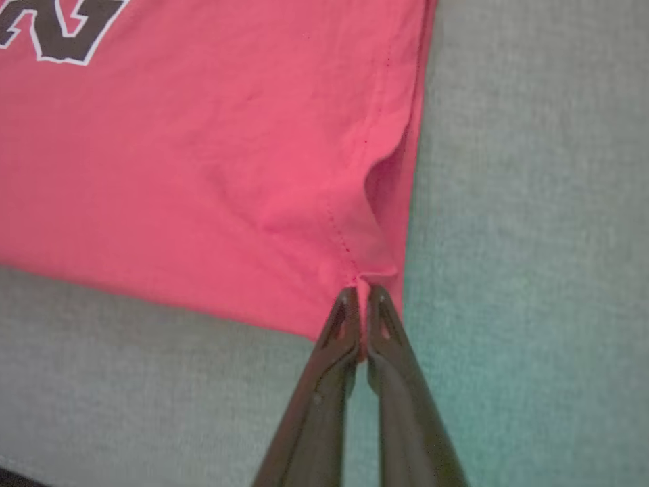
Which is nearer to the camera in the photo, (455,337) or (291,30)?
(455,337)

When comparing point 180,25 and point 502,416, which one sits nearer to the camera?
point 502,416

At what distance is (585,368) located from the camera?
113 millimetres

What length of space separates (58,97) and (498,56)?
0.20 metres

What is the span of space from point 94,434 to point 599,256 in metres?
0.23

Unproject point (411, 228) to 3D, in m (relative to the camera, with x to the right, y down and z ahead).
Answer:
(0.035, -0.006, 0.133)

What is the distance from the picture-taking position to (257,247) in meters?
0.14

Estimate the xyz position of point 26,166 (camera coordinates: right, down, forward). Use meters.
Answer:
(-0.138, -0.035, 0.167)

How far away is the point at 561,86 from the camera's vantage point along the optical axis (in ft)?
0.44

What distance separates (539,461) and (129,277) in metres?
0.18

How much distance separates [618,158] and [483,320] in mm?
87

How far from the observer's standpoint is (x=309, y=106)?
0.15 m

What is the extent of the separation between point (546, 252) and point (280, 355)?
0.375ft

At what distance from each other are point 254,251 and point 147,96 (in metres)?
0.09

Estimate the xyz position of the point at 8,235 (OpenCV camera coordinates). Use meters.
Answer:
(-0.145, -0.004, 0.163)

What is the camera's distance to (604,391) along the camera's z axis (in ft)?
0.36

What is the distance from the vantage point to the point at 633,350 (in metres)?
0.11

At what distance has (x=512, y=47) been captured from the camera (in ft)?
0.46

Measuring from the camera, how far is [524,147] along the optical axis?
132 mm

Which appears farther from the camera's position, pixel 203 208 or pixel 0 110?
pixel 0 110

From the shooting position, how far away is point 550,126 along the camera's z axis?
0.432 ft
